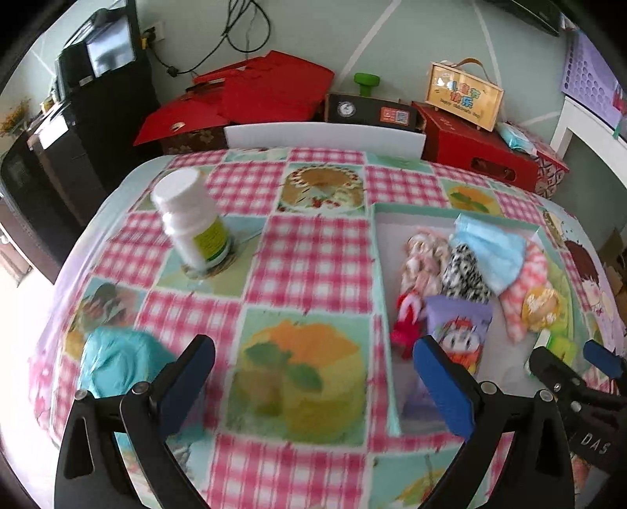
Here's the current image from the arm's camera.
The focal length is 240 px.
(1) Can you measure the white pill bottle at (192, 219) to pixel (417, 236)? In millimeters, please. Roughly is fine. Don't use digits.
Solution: two hundred twenty-three millimetres
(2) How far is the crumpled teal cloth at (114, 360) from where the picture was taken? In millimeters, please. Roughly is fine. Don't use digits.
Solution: one hundred three millimetres
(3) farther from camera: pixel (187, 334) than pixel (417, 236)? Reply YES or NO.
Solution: NO
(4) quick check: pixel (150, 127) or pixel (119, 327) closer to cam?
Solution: pixel (119, 327)
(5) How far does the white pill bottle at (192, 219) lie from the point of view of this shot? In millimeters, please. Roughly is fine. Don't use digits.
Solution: one hundred ninety-five millimetres
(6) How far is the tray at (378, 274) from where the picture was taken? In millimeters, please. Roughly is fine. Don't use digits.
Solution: two hundred eighteen millimetres
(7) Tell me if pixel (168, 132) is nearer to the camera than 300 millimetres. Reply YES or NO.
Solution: NO
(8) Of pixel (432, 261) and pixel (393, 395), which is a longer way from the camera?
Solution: pixel (432, 261)
